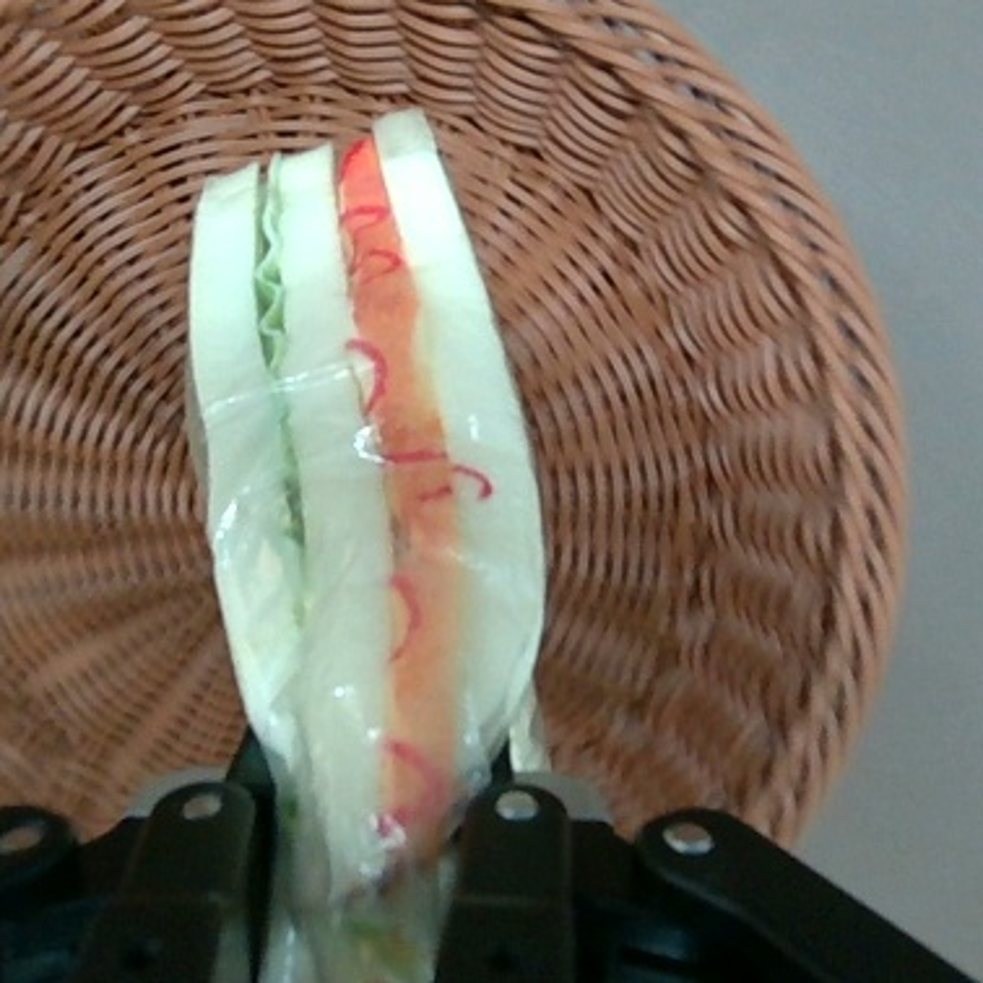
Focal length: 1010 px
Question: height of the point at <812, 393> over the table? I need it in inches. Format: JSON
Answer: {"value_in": 2.0}

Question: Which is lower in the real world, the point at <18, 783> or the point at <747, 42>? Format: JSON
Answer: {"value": "point at <747, 42>"}

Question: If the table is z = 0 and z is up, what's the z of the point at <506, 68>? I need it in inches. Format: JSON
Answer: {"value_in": 1.5}

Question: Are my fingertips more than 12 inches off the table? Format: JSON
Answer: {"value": false}

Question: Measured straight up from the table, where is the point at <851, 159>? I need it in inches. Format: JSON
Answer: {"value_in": 0.0}

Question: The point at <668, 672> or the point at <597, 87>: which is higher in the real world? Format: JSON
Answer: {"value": "point at <597, 87>"}

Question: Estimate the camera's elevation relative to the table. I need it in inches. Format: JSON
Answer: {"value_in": 11.3}

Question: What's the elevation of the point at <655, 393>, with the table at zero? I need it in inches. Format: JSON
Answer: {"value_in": 0.6}

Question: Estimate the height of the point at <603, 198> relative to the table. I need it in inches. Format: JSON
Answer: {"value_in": 0.7}

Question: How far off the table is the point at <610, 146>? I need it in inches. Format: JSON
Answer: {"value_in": 1.3}

